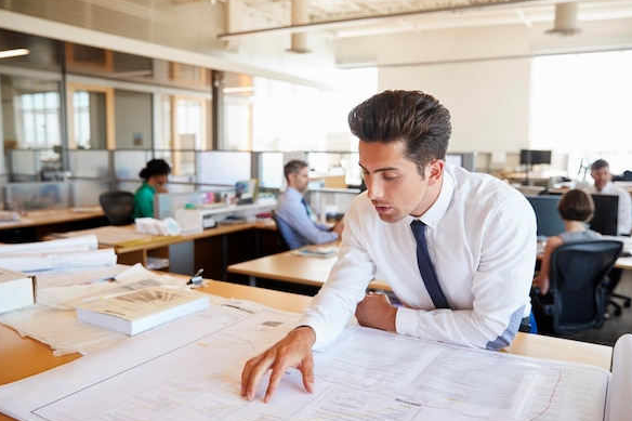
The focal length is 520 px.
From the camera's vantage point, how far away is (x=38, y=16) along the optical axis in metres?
5.50

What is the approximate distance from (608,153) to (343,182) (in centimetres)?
552

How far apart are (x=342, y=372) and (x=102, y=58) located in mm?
6863

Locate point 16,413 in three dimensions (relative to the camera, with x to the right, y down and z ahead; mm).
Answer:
(-514, 349, 902)

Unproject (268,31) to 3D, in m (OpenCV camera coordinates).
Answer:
(-0.65, -2.48, 7.28)

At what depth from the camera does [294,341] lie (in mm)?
1099

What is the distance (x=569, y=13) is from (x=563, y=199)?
4.65 metres

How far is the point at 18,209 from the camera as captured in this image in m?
5.67

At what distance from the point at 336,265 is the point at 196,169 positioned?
443cm

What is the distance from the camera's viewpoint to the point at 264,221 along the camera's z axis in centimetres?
498

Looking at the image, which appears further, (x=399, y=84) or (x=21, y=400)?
(x=399, y=84)

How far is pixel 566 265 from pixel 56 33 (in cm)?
538

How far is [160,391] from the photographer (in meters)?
0.98

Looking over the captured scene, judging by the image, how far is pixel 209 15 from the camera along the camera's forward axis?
7894mm

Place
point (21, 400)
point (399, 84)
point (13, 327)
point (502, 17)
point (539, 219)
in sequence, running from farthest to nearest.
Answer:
point (399, 84)
point (502, 17)
point (539, 219)
point (13, 327)
point (21, 400)

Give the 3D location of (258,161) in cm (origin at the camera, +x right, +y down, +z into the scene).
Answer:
(-61, -51, 551)

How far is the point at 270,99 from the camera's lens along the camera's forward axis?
10.6m

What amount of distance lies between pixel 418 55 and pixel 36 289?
34.9ft

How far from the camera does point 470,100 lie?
10.9m

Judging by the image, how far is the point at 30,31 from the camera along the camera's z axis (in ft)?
17.6

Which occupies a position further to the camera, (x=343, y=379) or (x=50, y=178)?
(x=50, y=178)

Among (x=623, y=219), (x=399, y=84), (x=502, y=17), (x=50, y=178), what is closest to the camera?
(x=623, y=219)

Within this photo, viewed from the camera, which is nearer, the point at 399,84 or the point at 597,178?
the point at 597,178
